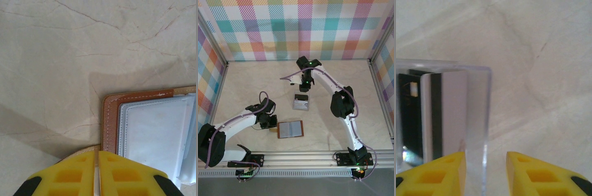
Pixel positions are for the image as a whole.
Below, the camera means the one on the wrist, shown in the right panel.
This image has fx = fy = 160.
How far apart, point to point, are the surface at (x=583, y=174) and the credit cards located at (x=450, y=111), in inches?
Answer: About 7.8 inches.
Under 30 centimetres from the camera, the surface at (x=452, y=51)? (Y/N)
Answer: Y.
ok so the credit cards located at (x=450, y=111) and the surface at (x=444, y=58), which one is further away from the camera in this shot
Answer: The surface at (x=444, y=58).
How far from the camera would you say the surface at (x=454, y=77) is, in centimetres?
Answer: About 11.9 centimetres.
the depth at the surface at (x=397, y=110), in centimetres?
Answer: About 11.9 centimetres.
